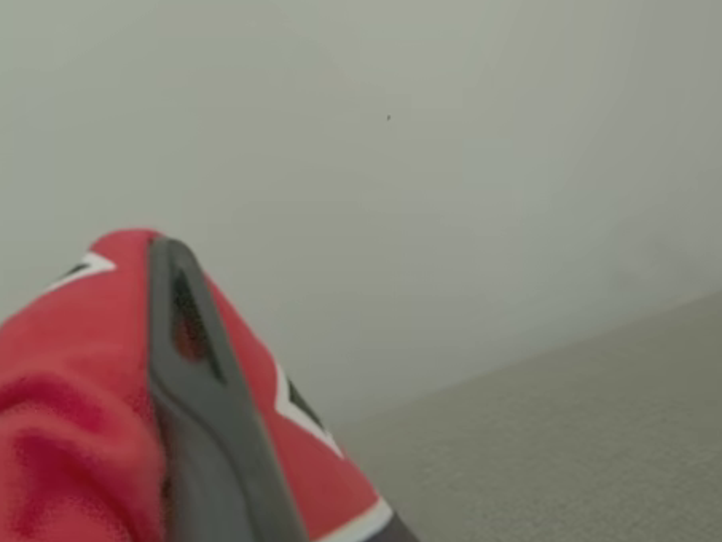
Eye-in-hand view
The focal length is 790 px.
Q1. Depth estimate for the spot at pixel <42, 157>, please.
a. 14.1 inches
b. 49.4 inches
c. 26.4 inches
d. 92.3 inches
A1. c

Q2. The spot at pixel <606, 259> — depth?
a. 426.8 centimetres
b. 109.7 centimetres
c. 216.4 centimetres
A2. b

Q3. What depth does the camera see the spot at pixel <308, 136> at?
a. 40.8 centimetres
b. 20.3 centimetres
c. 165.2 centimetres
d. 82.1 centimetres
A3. d

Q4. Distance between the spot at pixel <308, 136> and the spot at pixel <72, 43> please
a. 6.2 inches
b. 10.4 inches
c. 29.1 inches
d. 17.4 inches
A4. b

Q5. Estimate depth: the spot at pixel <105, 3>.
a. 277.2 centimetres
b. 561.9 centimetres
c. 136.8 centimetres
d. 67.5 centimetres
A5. d

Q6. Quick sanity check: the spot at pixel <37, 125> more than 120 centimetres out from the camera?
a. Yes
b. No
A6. b

